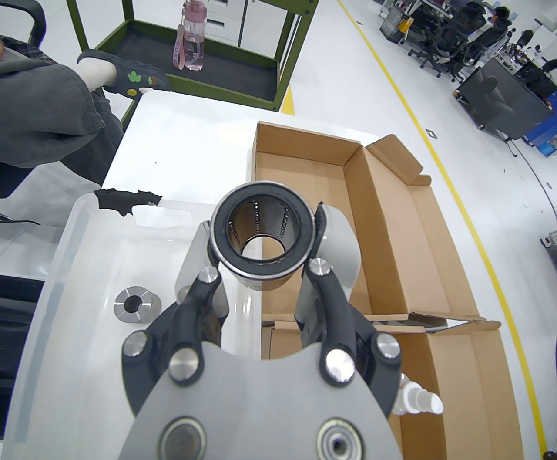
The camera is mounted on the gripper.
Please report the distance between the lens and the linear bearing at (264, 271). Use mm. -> 99mm
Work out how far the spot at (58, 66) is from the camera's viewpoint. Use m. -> 0.380m
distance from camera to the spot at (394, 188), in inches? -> 17.0in
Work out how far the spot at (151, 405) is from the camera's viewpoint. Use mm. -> 49mm
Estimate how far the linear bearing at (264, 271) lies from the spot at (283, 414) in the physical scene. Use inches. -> 2.2in
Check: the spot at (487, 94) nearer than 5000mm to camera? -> yes
